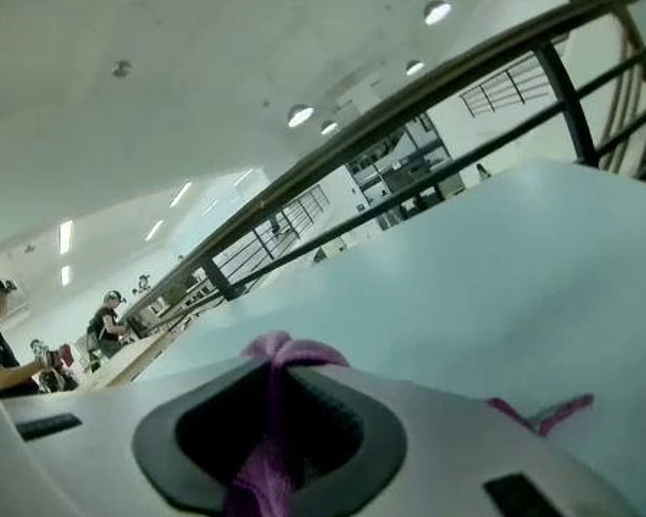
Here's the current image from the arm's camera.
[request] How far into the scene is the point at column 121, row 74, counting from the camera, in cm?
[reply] Around 101.2 centimeters.
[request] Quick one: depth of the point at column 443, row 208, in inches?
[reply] Around 17.9 inches.
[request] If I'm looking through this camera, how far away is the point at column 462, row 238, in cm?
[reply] Around 32.5 centimeters.
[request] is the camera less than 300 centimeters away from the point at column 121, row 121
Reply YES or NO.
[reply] YES.
